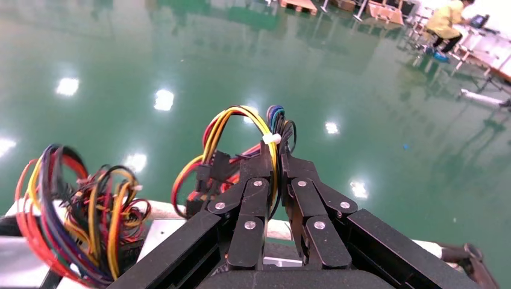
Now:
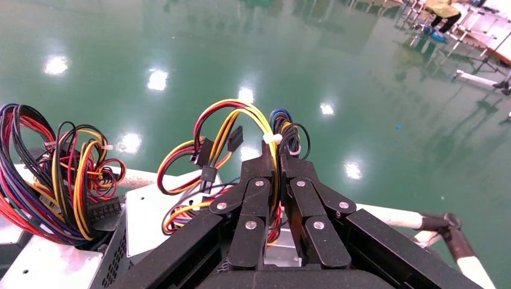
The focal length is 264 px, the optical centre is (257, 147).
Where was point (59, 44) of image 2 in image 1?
[71, 69]
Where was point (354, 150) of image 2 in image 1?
[360, 169]
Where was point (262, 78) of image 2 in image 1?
[268, 99]
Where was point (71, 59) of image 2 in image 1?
[82, 83]
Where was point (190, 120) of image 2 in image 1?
[197, 141]
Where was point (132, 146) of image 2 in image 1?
[139, 167]
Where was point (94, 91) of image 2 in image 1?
[104, 113]
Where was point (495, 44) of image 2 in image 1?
[498, 63]
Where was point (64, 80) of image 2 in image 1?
[73, 104]
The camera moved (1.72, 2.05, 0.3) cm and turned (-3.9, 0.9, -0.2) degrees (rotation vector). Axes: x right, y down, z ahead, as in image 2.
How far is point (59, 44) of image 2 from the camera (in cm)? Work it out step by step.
In image 1: (71, 69)
Lens distortion: small
Corrected for the turn = (71, 69) rotated by (3.9, -0.9, 0.2) degrees = (61, 47)
Shift in y = 47 - 44 = 3 px, too small to triangulate
Depth ≈ 215.6 cm
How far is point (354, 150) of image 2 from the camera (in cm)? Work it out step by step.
In image 1: (360, 169)
Lens distortion: small
Corrected for the turn = (360, 169) rotated by (3.9, -0.9, 0.2) degrees = (355, 151)
Shift in x = 355 - 354 = 1 px, too small to triangulate
Depth ≈ 218.2 cm
